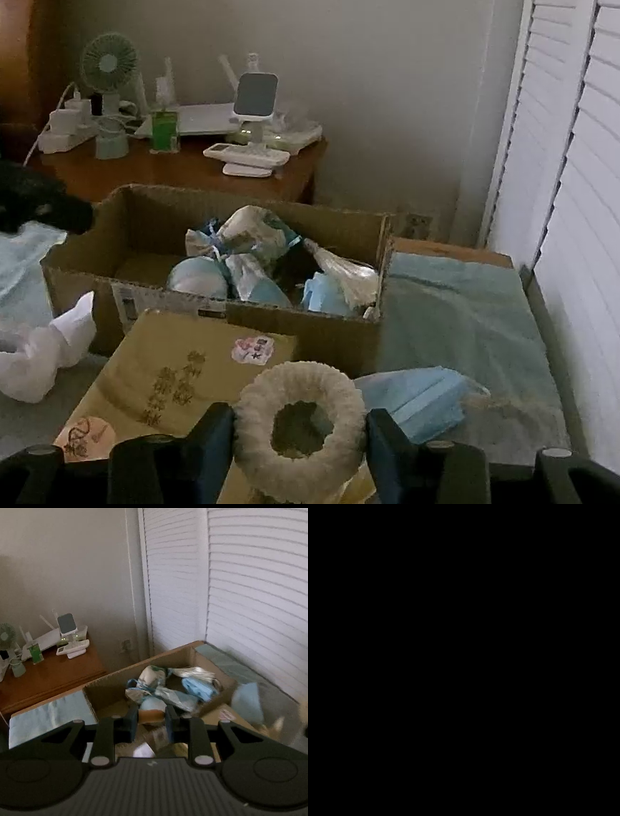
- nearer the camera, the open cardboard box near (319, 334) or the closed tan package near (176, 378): closed tan package
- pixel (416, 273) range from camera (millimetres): 465
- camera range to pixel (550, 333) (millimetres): 434
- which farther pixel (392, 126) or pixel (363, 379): pixel (392, 126)
